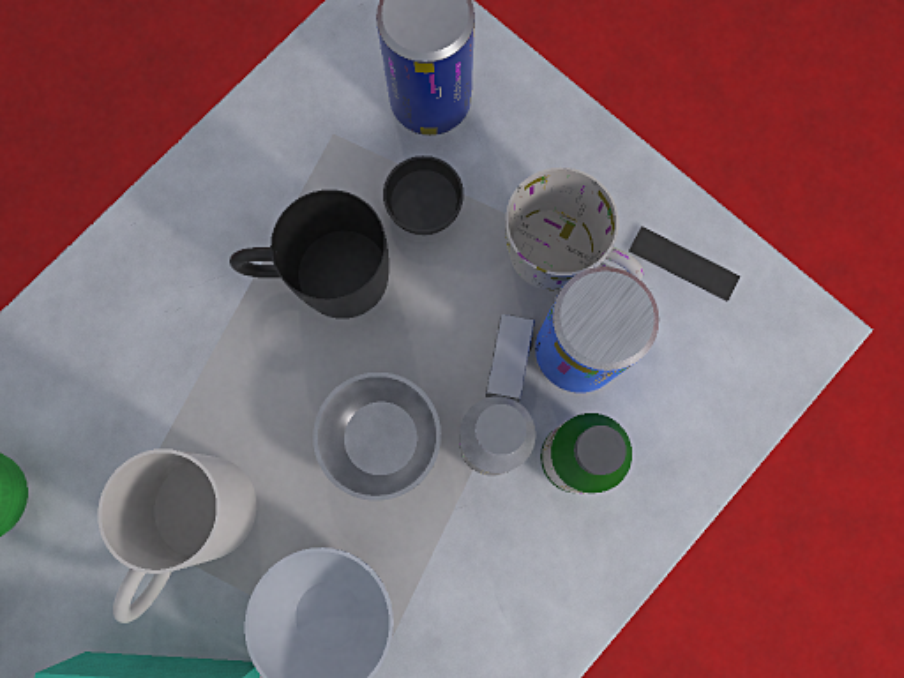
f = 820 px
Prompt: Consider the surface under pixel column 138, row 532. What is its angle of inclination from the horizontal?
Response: Around 90 deg

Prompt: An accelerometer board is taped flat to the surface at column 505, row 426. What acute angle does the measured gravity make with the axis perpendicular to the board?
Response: Around 0 deg

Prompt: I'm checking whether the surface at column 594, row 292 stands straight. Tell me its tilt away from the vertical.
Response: Around 90 deg

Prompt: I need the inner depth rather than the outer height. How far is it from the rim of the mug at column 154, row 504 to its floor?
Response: Around 9cm

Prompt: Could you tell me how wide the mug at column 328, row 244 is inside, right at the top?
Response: Around 8cm

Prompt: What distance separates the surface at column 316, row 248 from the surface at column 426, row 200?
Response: Around 9cm

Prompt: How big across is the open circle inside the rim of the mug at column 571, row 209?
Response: Around 8cm

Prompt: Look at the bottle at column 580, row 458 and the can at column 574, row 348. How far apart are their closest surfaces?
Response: Around 2cm

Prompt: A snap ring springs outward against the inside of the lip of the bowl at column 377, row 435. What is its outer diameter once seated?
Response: Around 8cm

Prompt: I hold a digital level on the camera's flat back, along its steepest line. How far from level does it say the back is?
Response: Around 11 deg

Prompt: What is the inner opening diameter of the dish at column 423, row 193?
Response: Around 6cm

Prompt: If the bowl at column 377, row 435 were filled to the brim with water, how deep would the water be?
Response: Around 3cm

